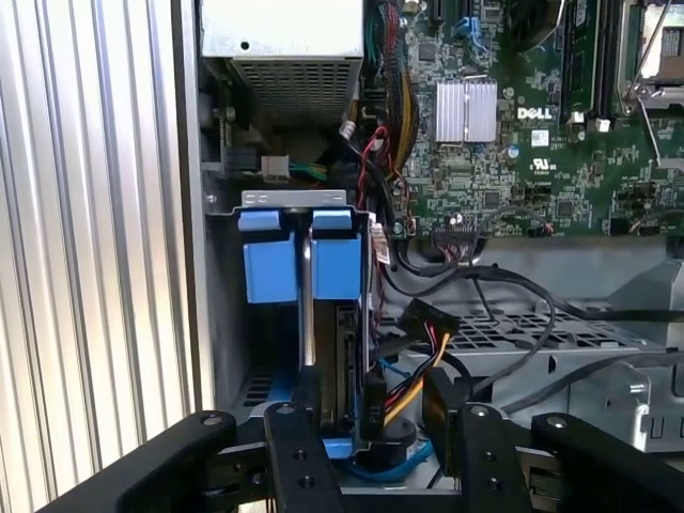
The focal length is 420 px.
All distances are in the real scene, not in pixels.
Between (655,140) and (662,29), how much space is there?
7.9cm

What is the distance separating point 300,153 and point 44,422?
0.316 metres

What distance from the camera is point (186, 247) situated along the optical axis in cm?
17.0

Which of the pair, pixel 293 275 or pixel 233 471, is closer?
pixel 233 471

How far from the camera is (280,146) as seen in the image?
0.987ft

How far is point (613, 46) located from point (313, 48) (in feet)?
0.849

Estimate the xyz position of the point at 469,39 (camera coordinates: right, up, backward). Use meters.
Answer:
(0.090, 0.159, -0.298)

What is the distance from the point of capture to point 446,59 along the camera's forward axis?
0.304 metres

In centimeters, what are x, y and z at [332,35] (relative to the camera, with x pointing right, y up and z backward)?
(-0.4, 8.8, -16.3)

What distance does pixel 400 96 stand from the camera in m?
0.241

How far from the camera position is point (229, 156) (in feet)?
0.626

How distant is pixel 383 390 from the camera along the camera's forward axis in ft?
0.531

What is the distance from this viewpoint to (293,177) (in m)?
0.245

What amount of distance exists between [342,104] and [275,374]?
17.2 cm

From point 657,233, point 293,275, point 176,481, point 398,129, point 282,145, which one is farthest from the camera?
point 657,233

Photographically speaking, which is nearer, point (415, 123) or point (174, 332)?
point (415, 123)

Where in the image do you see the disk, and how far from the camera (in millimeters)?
[320,322], 192 millimeters

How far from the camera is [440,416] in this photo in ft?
0.418
